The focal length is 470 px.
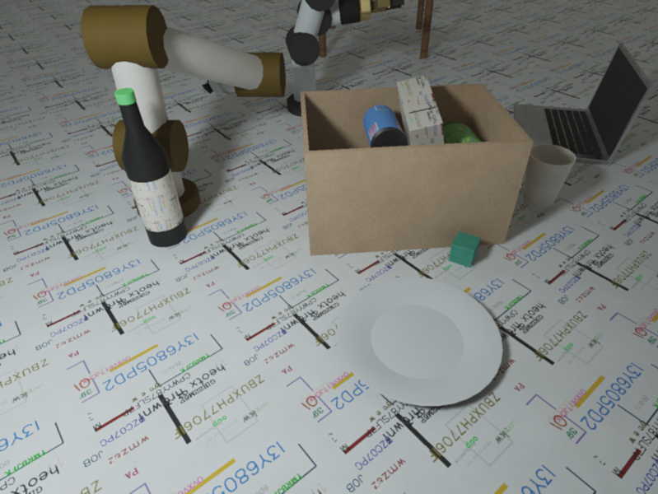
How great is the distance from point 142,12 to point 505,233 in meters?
0.76

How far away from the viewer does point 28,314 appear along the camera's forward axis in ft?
2.62

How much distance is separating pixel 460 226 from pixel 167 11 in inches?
84.22

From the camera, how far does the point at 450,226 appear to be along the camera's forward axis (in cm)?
87.8

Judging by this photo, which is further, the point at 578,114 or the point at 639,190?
the point at 578,114

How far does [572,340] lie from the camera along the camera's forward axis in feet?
2.40

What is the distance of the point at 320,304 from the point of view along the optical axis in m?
0.80

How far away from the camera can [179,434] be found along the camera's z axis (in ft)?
2.05

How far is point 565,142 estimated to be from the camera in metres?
1.20

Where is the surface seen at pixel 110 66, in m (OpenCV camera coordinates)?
(-0.389, -0.322, 0.833)

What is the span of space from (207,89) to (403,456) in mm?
1032

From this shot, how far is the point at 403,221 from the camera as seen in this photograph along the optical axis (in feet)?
2.83

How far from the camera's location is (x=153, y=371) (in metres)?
0.70

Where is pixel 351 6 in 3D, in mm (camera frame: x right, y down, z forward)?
(60, -646, 1253)

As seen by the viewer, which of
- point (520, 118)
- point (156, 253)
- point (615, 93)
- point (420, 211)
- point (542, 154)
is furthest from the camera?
point (520, 118)

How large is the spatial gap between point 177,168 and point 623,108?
1031 mm

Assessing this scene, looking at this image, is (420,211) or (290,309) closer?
(290,309)
